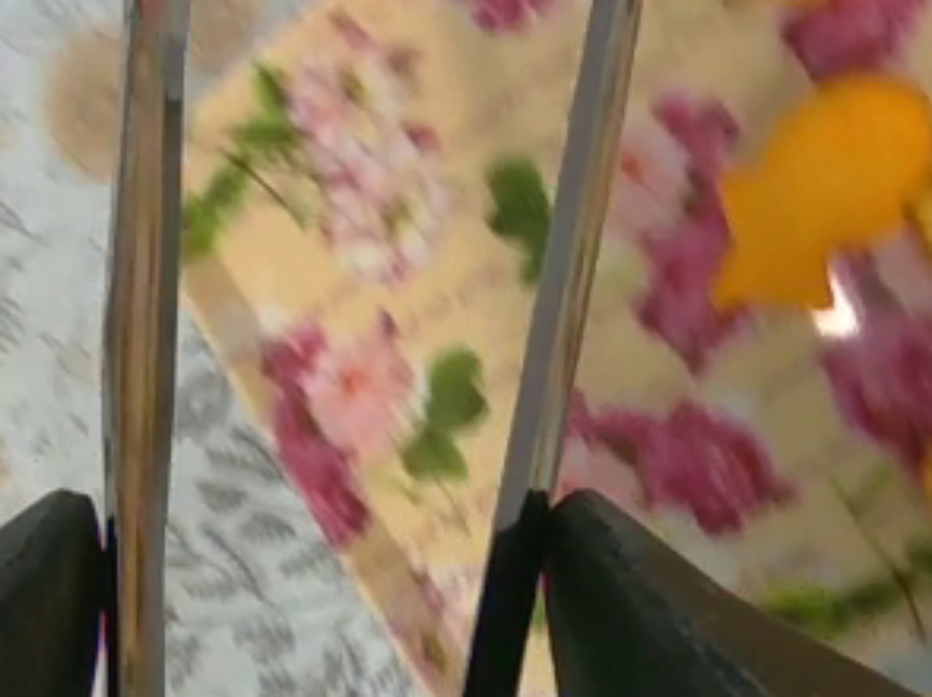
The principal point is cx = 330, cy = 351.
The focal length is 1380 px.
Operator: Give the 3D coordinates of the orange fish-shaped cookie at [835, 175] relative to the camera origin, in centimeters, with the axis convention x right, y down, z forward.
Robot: (11.2, -3.9, 30.5)
